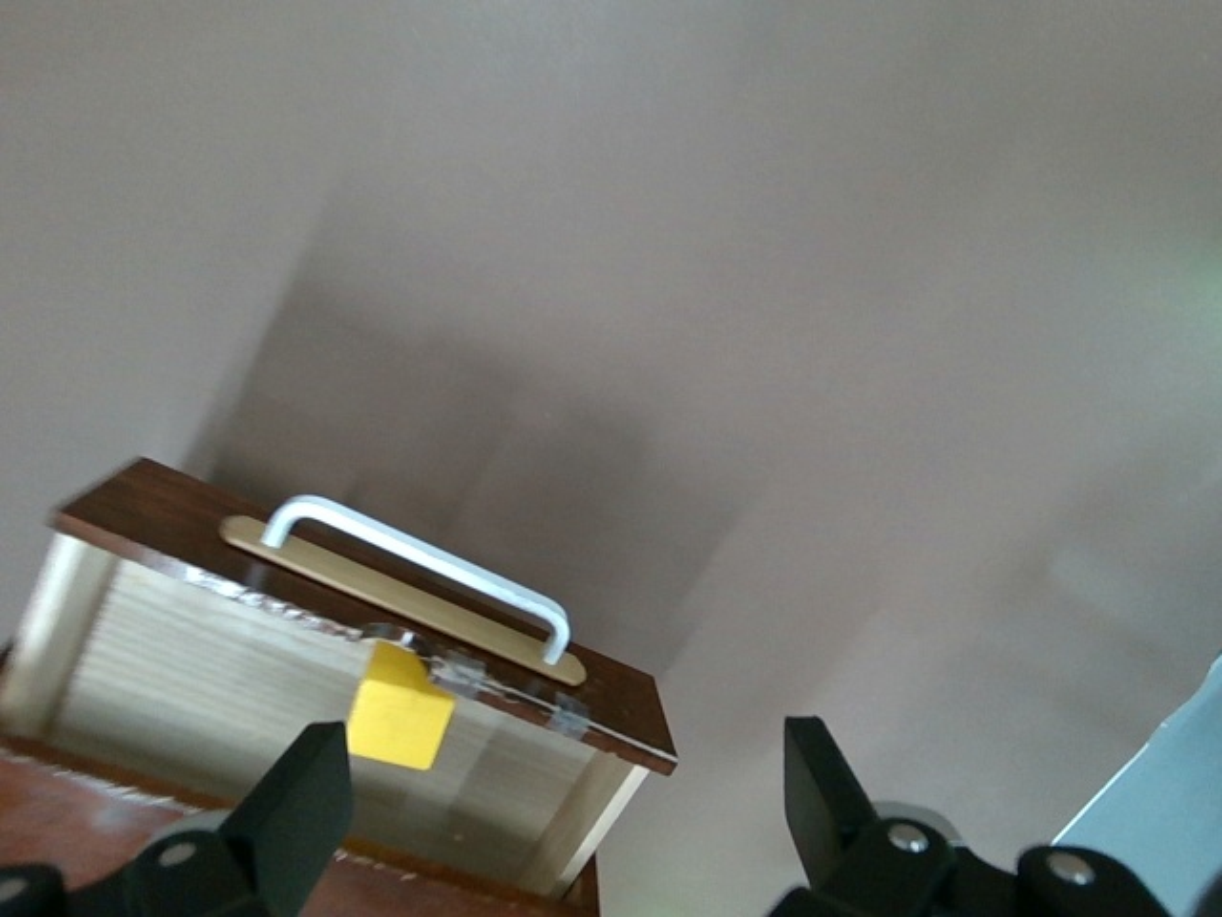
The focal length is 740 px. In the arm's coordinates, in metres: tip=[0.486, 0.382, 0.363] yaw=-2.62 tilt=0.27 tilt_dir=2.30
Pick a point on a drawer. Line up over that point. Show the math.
Drawer: pixel (251, 669)
Going straight down, the gripper lands at: (563, 352)
Offset right in the image ≈ -0.184 m
Offset up in the image ≈ -0.150 m
Image right, in the arm's axes = (cos(yaw), sin(yaw)) = (cos(-2.62), sin(-2.62)) = (-0.867, -0.498)
Image up, in the arm's axes = (-sin(yaw), cos(yaw)) = (0.498, -0.867)
Move = offset right × image right + offset up × image up = -0.184 × (-0.867, -0.498) + (-0.150) × (0.498, -0.867) = (0.085, 0.222) m
New position = tip + move = (0.486, 0.382) + (0.085, 0.222) = (0.571, 0.604) m
Distance to move = √(0.085² + 0.222²) = 0.238 m
Lined up to begin with (within 0.02 m)? 0.238 ≥ 0.02, so no
